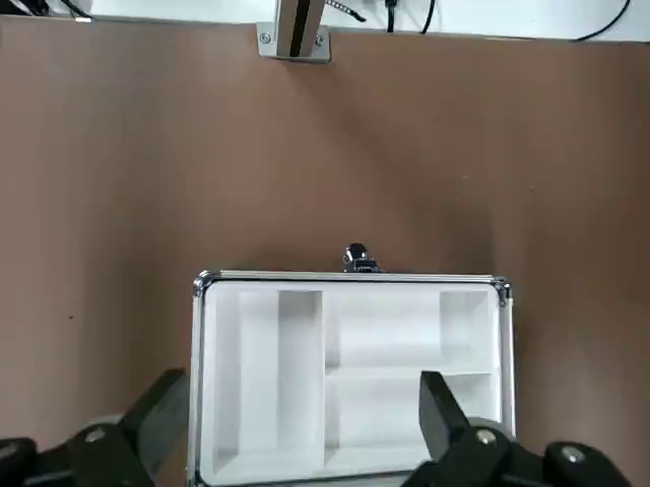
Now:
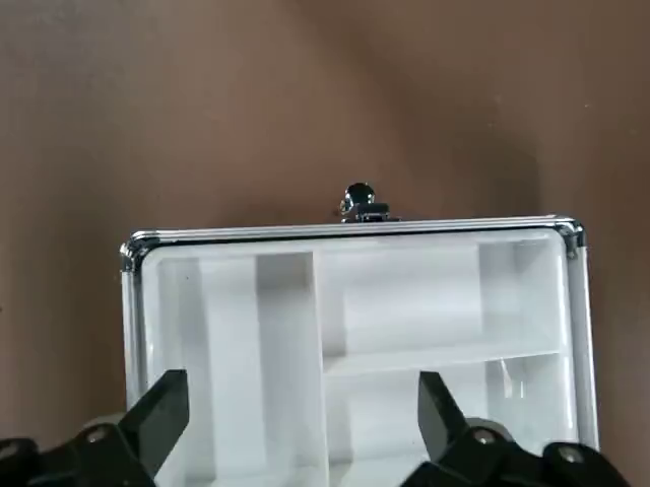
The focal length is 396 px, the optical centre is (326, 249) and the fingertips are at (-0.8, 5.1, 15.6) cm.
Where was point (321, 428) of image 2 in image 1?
[321, 420]
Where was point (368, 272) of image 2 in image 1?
[360, 307]
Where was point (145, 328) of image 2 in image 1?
[205, 337]
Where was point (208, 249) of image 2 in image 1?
[253, 284]
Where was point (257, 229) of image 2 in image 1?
[288, 273]
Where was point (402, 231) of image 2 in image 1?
[387, 280]
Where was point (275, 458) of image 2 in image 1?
[284, 441]
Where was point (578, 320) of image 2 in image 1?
[505, 350]
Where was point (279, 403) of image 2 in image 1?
[289, 399]
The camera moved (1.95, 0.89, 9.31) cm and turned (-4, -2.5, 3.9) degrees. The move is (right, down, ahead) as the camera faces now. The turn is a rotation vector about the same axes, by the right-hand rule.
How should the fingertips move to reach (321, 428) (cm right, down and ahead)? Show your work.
Match in image 1: (321, 420)
Lens distortion: small
With the camera's turn undone = (321, 420) rotated by (4, 2.5, -3.9) degrees = (349, 388)
Disparity in y = 388 − 428 = -40 px
Pixels from centre = 388 − 249 = 139 px
Depth = (focal length × move down − pixels from centre × move ahead) / disparity = (396 × 0.89 − 139 × 9.31) / (-40) = (352.44 − 1294.09) / (-40) = -941.65 / (-40) = 23.5 cm
Right of the camera = (x − centre x) × depth / focal length = (321 − 326) × 23.5 / 396 = -0.3 cm
Down from the camera = (y − centre y) × depth / focal length = (428 − 249) × 23.5 / 396 = 10.6 cm
From the fingertips = (right, down, depth) − fingertips = (-0.3, 10.6, 23.5) − (-0.8, 5.1, 15.6) = (0.5, 5.5, 7.9) cm
Would closing now pinch that exact spot? no
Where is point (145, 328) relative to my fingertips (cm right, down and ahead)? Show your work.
Match in image 1: (205, 337)
Lens distortion: small
With the camera's turn undone = (205, 337) rotated by (4, 2.5, -3.9) degrees = (230, 315)
Disparity in x = 230 − 145 = 85 px
Pixels from centre = 230 − 326 = -96 px
Depth = (focal length × move right − pixels from centre × move ahead) / disparity = (396 × 1.95 − (-96) × 9.31) / 85 = (772.2 − (-893.76)) / 85 = 1665.96 / 85 = 19.6 cm
Right of the camera = (x − centre x) × depth / focal length = (145 − 326) × 19.6 / 396 = -9.0 cm
Down from the camera = (y − centre y) × depth / focal length = (328 − 249) × 19.6 / 396 = 3.9 cm
From the fingertips = (right, down, depth) − fingertips = (-9.0, 3.9, 19.6) − (-0.8, 5.1, 15.6) = (-8.2, -1.2, 4.0) cm
Would closing now pinch that exact spot? no
